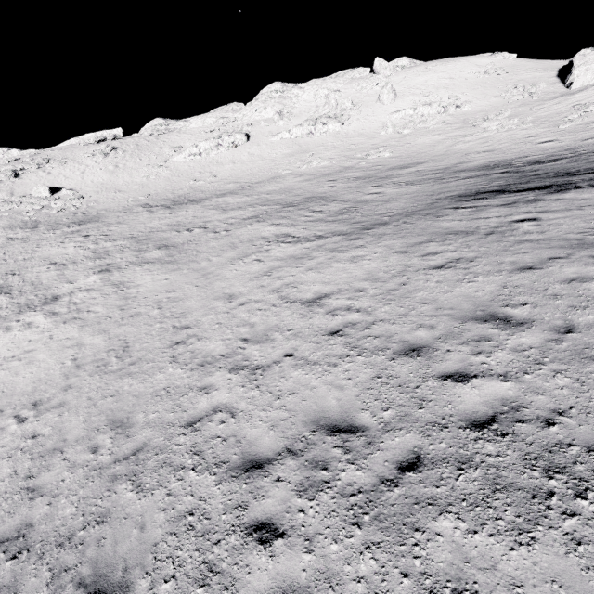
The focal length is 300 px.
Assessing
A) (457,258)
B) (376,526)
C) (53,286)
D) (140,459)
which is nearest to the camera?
(376,526)

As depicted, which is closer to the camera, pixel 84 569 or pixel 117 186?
pixel 84 569

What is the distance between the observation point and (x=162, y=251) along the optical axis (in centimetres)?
1992

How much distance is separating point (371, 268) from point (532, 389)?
21.4 ft

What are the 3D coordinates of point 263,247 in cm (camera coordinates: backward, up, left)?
(-1656, 277, 189)

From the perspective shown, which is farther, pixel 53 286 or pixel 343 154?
pixel 343 154

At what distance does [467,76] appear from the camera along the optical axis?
47375mm

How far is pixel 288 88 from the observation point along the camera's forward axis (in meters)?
59.7

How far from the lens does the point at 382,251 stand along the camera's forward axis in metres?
11.8

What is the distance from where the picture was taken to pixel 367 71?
60500 mm

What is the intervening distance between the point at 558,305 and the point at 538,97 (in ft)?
153

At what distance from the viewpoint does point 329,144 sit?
4338cm

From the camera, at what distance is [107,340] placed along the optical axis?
12320 mm

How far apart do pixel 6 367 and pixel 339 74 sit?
7284 cm

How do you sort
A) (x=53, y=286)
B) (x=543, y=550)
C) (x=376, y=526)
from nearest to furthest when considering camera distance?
(x=543, y=550), (x=376, y=526), (x=53, y=286)

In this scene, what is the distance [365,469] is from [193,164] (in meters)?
50.1

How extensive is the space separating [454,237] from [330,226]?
6939 millimetres

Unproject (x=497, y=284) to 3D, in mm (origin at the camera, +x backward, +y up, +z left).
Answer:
(-7754, 327, -5222)

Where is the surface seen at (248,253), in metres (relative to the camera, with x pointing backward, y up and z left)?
(-16.28, 2.37, 2.67)

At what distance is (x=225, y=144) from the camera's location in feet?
156

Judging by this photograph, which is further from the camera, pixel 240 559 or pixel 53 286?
pixel 53 286

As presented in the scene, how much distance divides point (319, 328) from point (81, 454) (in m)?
6.81

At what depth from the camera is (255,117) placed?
5606 cm
